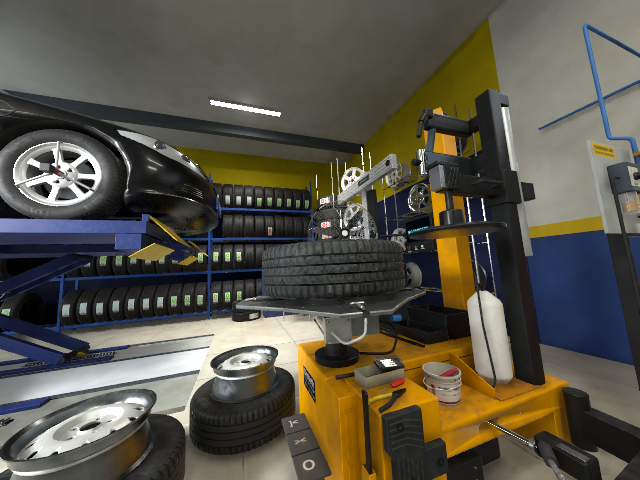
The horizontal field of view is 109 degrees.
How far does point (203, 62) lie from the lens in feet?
10.698

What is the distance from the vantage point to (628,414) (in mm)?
1266

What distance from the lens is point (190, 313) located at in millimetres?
4432

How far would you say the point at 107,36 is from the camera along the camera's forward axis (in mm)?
2846

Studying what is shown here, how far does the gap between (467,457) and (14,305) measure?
601.8cm

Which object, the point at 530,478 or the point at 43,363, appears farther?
the point at 43,363

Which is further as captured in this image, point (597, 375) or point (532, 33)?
point (532, 33)

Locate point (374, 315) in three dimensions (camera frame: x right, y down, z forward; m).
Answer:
(0.170, 0.235, 0.710)

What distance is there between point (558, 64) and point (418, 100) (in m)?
1.969

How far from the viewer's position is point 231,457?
1109 millimetres

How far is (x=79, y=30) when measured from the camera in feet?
9.061

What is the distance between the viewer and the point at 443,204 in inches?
61.78

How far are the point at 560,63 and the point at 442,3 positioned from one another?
1464mm

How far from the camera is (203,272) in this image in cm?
459.3

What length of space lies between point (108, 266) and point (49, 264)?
5.567 feet

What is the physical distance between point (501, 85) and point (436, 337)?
316.8cm

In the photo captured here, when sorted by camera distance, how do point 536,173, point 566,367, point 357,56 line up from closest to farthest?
point 566,367, point 536,173, point 357,56

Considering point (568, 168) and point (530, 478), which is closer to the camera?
point (530, 478)

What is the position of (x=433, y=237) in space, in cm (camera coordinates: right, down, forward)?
(55.8, -1.2, 112.0)

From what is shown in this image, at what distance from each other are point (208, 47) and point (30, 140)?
2.484 m

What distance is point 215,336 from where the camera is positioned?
326.5 centimetres

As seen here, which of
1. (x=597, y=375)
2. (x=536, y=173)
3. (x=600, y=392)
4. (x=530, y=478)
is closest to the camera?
(x=530, y=478)

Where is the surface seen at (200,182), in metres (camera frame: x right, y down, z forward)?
(-1.096, -0.527, 2.087)
